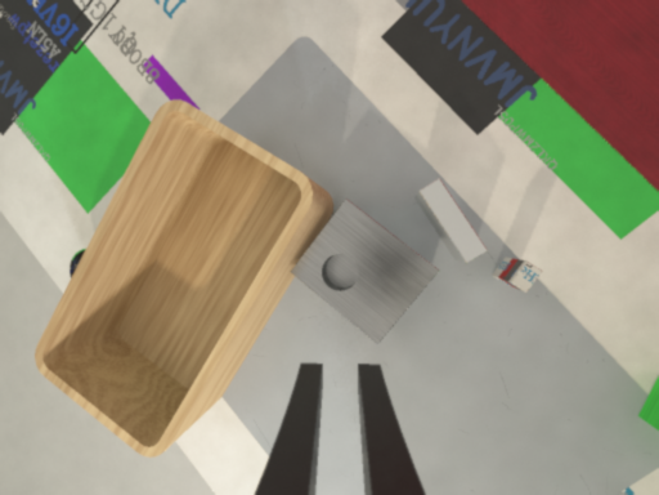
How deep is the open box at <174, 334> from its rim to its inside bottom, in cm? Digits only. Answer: 8.4
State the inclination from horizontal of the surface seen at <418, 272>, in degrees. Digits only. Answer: 0
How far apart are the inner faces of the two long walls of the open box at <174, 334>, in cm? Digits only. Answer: 13.0
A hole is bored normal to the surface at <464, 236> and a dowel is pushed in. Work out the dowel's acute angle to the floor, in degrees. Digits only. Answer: 90
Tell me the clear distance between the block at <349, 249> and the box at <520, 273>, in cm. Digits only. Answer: 5.4
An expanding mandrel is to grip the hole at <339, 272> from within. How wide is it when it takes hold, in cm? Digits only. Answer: 3.1
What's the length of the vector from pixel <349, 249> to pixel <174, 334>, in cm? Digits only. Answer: 22.2
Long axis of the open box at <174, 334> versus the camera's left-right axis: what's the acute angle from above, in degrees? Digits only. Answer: 58
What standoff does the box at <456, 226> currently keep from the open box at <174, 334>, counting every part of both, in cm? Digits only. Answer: 7.8
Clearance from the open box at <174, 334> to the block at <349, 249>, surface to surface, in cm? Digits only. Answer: 0.4
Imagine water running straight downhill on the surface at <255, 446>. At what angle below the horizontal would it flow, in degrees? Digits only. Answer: 2
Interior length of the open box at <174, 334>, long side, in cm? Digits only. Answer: 24.9
